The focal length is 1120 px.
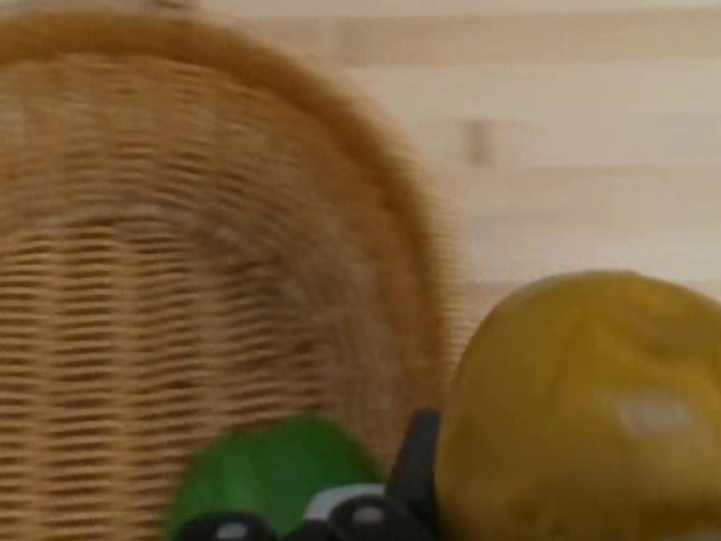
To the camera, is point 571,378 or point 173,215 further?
point 173,215

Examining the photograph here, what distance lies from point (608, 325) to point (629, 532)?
2.8 centimetres

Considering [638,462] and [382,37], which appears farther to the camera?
[382,37]

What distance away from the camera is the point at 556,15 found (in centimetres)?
46.2

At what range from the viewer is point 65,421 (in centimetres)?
39.2

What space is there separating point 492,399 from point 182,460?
0.254 m

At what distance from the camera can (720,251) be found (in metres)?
0.409

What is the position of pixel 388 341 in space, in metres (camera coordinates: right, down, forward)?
(0.009, 0.024, 0.381)

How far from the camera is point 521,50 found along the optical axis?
45.6 cm

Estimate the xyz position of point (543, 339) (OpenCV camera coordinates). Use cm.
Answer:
(2.4, 0.9, 14.8)

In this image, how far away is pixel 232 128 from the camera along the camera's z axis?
410 mm

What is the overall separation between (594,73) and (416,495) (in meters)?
0.328

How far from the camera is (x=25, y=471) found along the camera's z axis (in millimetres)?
385

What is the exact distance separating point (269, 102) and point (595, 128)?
0.131 metres

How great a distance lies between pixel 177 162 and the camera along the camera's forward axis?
0.419 metres

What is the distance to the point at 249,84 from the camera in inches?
15.56

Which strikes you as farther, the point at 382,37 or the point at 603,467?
the point at 382,37

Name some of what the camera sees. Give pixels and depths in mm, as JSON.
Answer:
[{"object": "yellow-orange fruit", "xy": [625, 451], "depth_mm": 135}]
